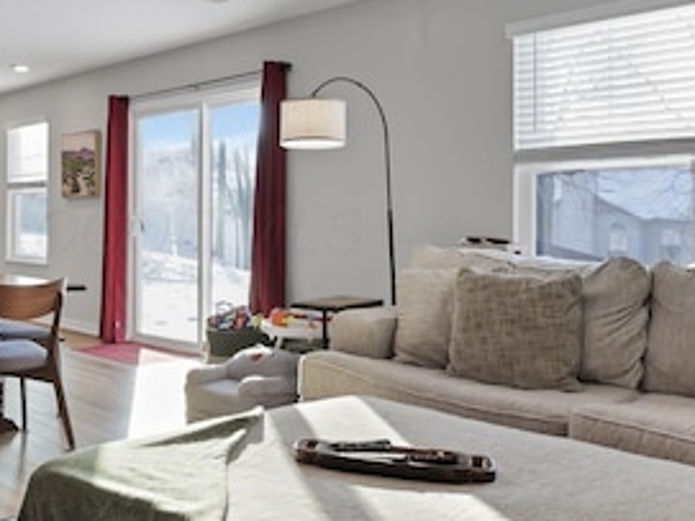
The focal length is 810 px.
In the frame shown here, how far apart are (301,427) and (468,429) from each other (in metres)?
0.46

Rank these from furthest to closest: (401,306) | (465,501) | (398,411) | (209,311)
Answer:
1. (209,311)
2. (401,306)
3. (398,411)
4. (465,501)

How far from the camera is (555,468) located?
6.68ft

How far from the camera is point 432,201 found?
4.76 metres

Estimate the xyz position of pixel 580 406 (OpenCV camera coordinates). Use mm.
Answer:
(757, 487, 2935)

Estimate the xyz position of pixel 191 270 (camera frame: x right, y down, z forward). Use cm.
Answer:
(-127, 8, 637)

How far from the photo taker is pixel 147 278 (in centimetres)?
672

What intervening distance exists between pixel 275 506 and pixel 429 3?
371 cm

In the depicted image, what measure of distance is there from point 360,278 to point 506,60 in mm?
1519

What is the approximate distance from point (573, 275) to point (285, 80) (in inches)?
107

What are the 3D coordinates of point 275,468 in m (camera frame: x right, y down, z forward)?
(-0.18, 0.48, 1.91)

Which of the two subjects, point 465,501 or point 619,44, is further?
point 619,44

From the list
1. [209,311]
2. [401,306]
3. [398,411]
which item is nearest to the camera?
[398,411]

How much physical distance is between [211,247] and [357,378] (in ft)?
9.97

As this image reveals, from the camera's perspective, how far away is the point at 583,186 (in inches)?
172

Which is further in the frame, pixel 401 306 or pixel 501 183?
pixel 501 183

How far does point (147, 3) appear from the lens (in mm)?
4895

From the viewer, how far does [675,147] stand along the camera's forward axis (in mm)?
4019

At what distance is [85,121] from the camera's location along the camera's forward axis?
7.07 meters

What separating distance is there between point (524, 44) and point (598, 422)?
2299mm

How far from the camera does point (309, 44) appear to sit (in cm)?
532

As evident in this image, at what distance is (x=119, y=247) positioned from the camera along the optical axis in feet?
21.9

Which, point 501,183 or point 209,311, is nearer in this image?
point 501,183
